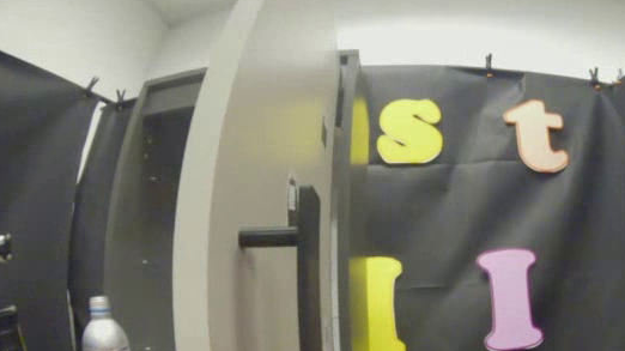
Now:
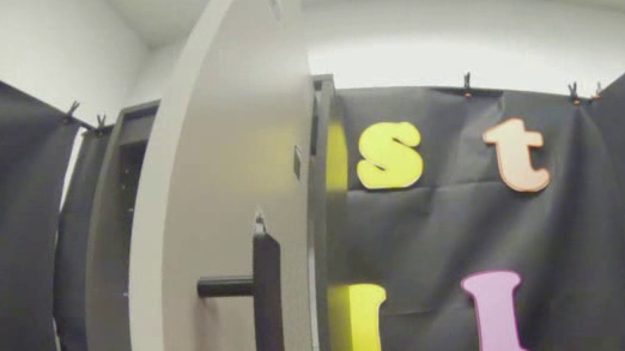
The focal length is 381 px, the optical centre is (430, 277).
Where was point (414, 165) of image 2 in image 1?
[434, 142]
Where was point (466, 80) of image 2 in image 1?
[487, 61]
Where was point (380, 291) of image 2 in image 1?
[396, 265]
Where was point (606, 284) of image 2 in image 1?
[620, 268]
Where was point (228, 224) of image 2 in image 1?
[266, 185]
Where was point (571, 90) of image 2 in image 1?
[592, 75]
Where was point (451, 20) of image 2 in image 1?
[474, 2]
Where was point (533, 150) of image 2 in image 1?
[552, 131]
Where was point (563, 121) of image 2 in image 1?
[583, 105]
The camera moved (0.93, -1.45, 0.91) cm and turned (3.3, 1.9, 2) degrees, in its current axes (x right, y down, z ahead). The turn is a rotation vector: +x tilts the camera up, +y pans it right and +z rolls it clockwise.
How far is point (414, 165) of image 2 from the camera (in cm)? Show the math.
Match in image 1: (434, 142)
Lens distortion: too large to triangulate
Estimated depth ≈ 102.4 cm
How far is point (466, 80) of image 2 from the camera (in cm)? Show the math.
Match in image 1: (487, 61)
Lens distortion: too large to triangulate
Estimated depth ≈ 110.8 cm
